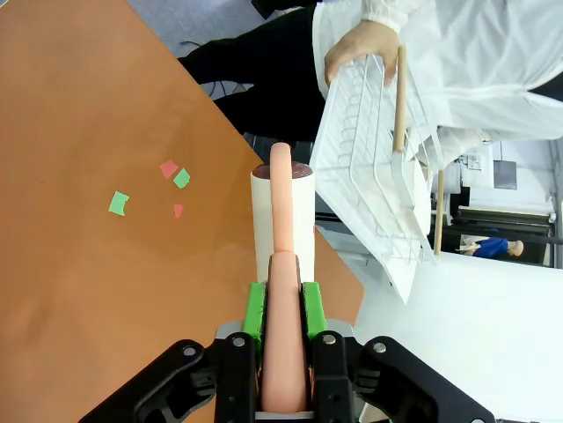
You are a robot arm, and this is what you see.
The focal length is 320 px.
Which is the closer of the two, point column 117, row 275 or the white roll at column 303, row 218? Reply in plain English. The white roll at column 303, row 218, it seems.
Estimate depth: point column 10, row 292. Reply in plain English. The depth is 0.254 m.
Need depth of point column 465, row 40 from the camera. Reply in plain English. Looks like 0.421 m.
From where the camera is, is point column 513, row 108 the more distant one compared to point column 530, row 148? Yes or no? no
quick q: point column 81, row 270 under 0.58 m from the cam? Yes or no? yes
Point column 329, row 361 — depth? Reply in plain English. Somewhere near 0.092 m.
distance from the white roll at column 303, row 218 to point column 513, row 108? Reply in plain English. About 0.525 m apart.
